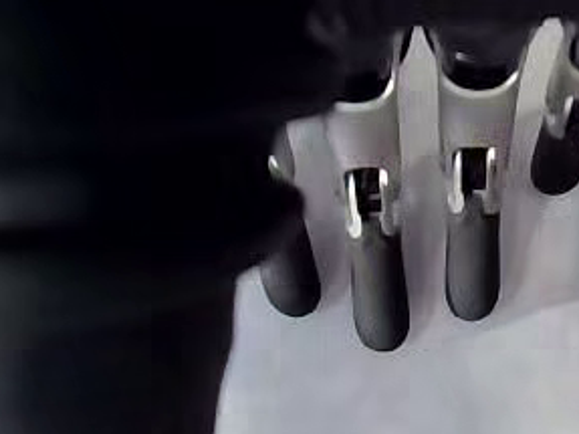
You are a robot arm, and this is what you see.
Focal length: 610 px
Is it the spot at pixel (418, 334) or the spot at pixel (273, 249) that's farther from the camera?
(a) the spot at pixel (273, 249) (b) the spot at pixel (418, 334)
(b) the spot at pixel (418, 334)
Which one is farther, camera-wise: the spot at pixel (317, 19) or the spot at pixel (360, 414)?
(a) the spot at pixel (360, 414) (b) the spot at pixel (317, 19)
(a) the spot at pixel (360, 414)
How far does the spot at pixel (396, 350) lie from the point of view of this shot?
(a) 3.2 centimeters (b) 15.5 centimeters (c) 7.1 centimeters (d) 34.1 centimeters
(b) 15.5 centimeters
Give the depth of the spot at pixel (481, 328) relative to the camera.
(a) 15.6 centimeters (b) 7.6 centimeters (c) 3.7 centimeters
(a) 15.6 centimeters
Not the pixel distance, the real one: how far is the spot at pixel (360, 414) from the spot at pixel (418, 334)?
2.6 centimeters
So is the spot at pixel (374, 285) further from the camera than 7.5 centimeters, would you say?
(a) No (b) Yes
(b) Yes
